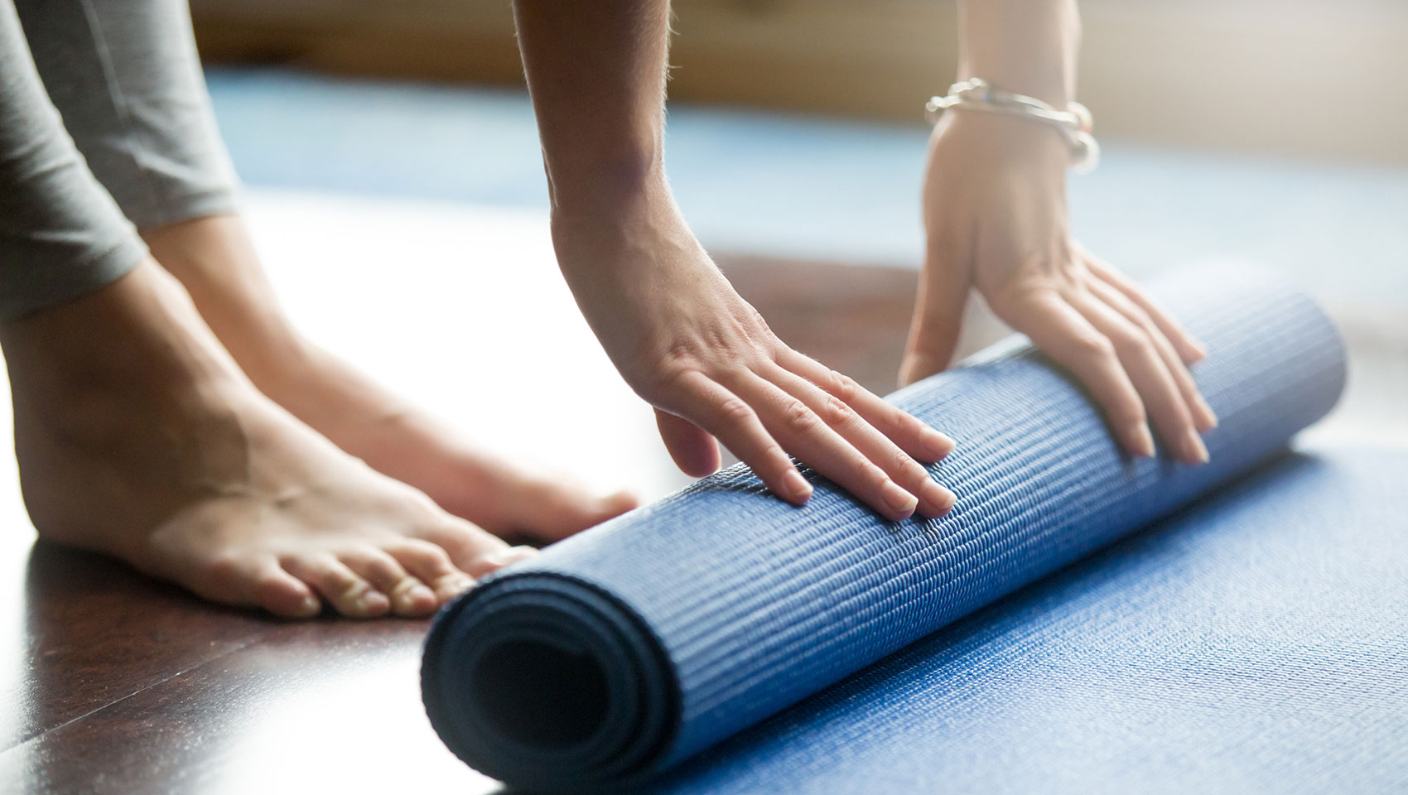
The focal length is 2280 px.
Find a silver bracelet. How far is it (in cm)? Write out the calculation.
Position in the image: (1024, 108)
Opposite edges: (929, 98), (1098, 144)
Size in the image = sqrt((1098 - 929)**2 + (144 - 98)**2) = 175 px
True size ~ 6.6 cm
Distance from the camera = focal length * true size / size in the image = 2280 * 6.6 / 175 = 86.0 cm
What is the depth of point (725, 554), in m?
0.685
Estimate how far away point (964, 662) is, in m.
0.743
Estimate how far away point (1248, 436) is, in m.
0.887
